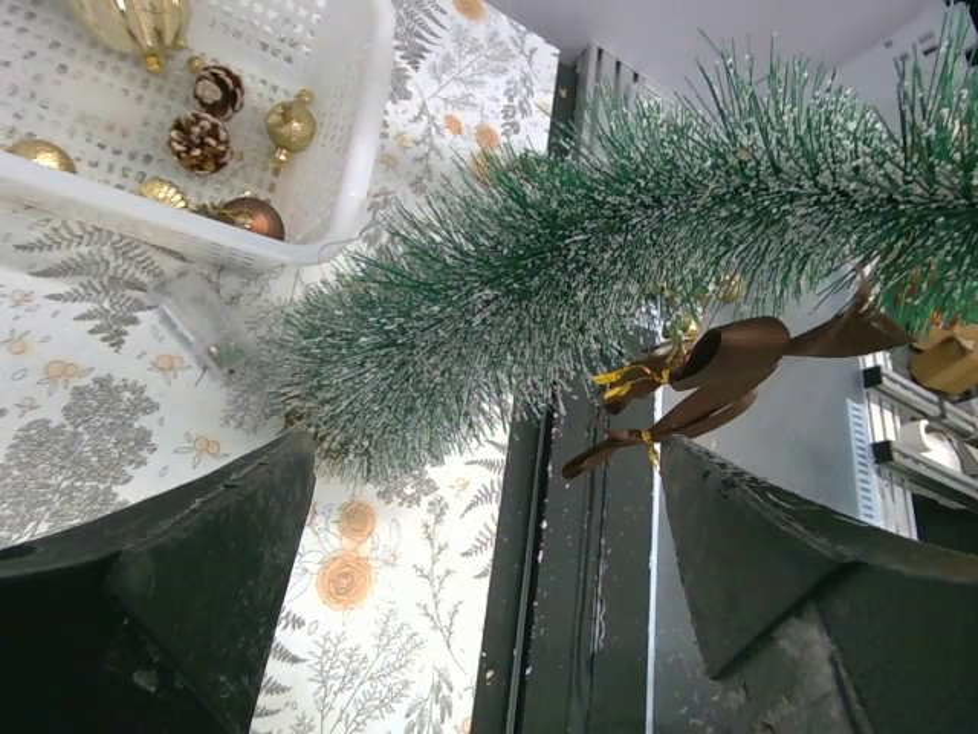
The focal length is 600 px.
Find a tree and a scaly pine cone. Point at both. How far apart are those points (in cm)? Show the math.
Tree: pixel (505, 291), depth ≈ 24.0 cm
Scaly pine cone: pixel (199, 144), depth ≈ 41.8 cm
Offset across the image ≈ 24.8 cm
Depth offset = 41.8 − 24.0 = 17.8 cm
Distance = √(offset across the image² + depth offset²) = √(24.8² + 17.8²) = 30.5 cm
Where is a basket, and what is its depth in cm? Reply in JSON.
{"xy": [80, 95], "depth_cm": 42.3}
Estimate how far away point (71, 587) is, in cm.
6.4
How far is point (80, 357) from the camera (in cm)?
37.5
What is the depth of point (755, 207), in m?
0.169
